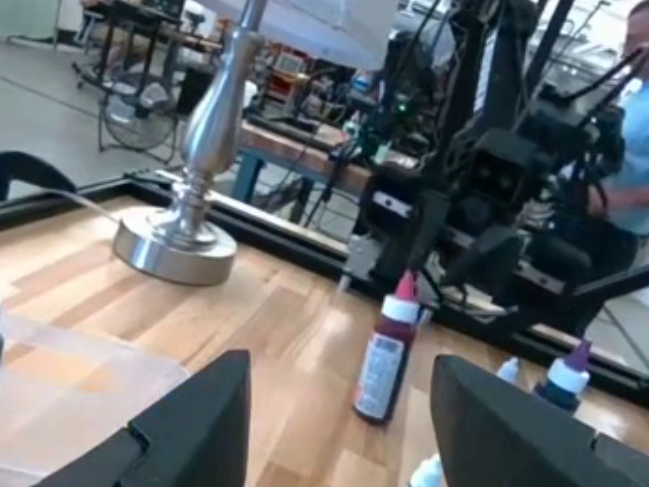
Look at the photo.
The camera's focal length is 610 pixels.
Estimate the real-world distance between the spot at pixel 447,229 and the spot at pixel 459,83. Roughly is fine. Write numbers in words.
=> Twenty-seven centimetres.
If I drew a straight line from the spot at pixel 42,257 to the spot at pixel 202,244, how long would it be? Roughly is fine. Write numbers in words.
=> Fifteen centimetres.
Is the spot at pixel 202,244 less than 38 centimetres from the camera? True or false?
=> False.
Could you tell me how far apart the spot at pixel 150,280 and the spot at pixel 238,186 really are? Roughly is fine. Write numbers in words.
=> One hundred thirty-one centimetres.
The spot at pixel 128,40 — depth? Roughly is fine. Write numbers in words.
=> Four hundred eighty-eight centimetres.
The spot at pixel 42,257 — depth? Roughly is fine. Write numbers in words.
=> Fifty-four centimetres.
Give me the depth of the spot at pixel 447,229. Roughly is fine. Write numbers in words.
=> Fifty-two centimetres.
